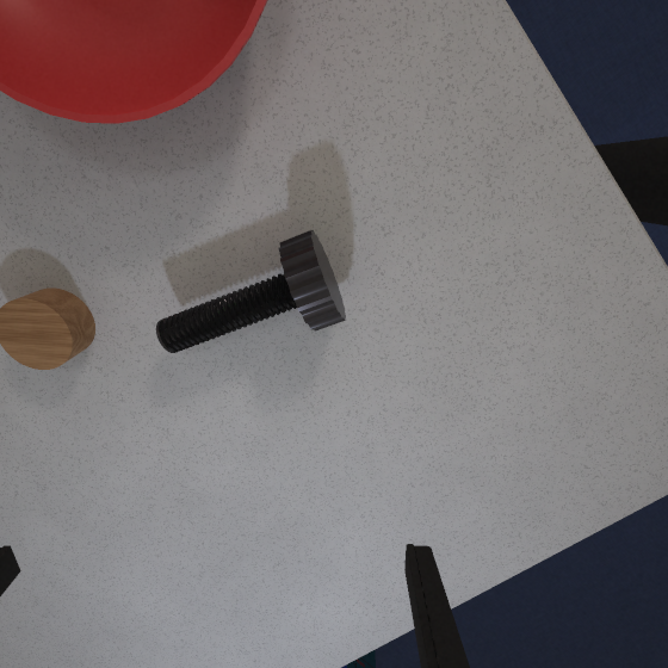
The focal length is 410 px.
how much to nudge the hand left or right for the cylinder at (x=45, y=328)
Use centimeters. Number only. Use signs: + is right. -> -12.3
how much to nudge the hand left or right for the surface at (x=579, y=248)
Use centimeters. Number only. Count right as positive. -> 16.6
Please report the distance between the lens and the cylinder at (x=45, y=328). Use centimeters. Number only. -> 22.2
State the up/down offset of the cylinder at (x=45, y=328) from the gripper's pointing line in the gripper's frame. Use centimeters. Number only. Positive means down. -> -2.2
Still short of the bolt at (x=264, y=300) after the jaws advance 6.5 cm straight ahead? Answer yes or no. -> yes
Teleop check — nudging the hand 23 cm forward, would it still be short of the surface at (x=267, y=357)? Answer yes or no. -> no
What distance separates the surface at (x=579, y=248) from the camera? Use centimeters. Number only. -> 22.0
Is it an upward or downward move in the gripper's image to point at the bolt at (x=264, y=300)? -> up
